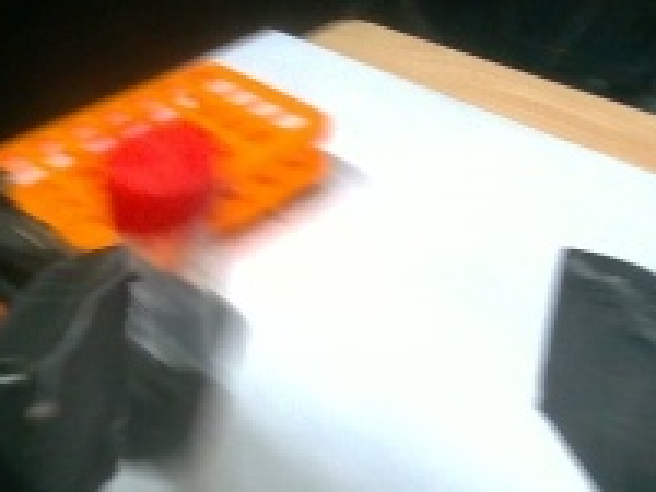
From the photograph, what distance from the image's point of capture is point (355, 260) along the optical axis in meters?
0.385

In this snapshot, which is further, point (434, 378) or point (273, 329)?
point (273, 329)

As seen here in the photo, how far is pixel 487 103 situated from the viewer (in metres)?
0.537

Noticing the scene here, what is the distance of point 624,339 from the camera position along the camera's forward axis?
0.282 ft

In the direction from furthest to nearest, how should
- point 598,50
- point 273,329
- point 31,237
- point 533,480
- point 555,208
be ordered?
1. point 598,50
2. point 555,208
3. point 273,329
4. point 533,480
5. point 31,237

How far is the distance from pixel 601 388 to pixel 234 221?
1.040 feet

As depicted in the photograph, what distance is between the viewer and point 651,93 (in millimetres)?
1763

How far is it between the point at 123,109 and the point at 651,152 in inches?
13.27

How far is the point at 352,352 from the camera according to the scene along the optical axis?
334mm

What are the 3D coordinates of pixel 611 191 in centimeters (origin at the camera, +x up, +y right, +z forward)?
(3.0, 15.9, 41.8)

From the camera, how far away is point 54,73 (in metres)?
1.086

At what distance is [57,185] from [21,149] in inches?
2.12

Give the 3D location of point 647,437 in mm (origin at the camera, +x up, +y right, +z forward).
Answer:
(-22, 36, 82)

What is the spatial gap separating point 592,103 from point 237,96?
26.1 centimetres

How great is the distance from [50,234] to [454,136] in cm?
35.8

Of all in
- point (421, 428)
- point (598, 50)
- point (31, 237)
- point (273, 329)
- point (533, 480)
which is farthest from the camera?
point (598, 50)

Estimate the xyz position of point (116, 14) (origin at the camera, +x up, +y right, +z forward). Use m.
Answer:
(0.379, -0.348, 1.150)

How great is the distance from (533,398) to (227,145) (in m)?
0.204

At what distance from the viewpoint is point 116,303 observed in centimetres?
9.1

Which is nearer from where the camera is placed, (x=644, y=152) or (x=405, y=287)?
(x=405, y=287)

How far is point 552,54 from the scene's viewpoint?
5.152 feet

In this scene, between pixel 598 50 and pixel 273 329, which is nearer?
pixel 273 329

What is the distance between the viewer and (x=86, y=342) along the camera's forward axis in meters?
0.077
